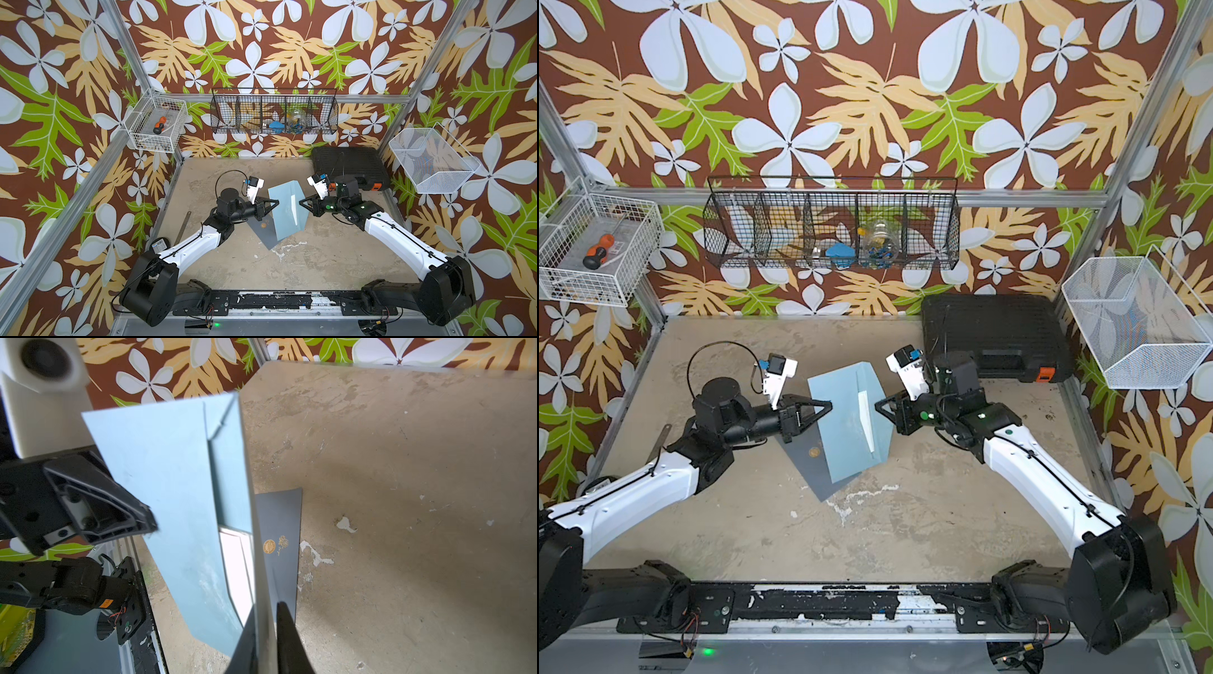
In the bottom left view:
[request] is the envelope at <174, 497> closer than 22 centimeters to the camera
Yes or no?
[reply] Yes.
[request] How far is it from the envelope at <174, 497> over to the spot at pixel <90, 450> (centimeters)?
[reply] 9.7 centimeters.
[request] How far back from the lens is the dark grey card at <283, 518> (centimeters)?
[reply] 36.1 centimeters.
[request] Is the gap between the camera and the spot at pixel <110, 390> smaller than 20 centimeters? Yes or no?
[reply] No.
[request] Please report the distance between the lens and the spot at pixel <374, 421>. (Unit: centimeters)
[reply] 36.7 centimeters.
